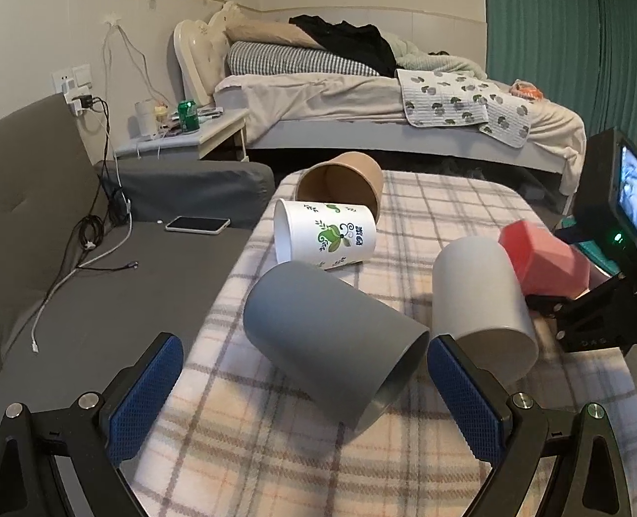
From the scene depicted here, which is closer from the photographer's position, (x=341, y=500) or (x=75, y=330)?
(x=341, y=500)

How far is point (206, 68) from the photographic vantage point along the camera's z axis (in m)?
1.230

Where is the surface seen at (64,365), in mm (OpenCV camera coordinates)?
(-459, 201, 387)

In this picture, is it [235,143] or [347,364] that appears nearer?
[347,364]

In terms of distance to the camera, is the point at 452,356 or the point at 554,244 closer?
the point at 452,356

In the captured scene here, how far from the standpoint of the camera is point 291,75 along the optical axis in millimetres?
1286

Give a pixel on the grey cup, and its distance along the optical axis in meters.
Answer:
(330, 343), 0.149 meters

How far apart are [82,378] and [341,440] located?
475 millimetres

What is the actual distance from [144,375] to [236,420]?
11.9 cm

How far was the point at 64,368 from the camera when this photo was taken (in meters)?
0.382

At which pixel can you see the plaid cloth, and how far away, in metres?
(265,471), 0.145 metres

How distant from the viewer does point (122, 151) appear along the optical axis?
2.931 ft

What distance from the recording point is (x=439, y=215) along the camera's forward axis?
1.215 ft

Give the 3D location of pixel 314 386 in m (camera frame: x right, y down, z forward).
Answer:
(-0.002, 0.068, 0.152)

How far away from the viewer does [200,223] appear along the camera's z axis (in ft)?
2.422

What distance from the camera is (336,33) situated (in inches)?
51.10

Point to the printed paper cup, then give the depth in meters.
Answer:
(330, 234), 0.252 meters

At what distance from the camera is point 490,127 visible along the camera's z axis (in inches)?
45.78

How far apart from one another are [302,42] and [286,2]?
1.332 meters

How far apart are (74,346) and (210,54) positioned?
146.2 cm
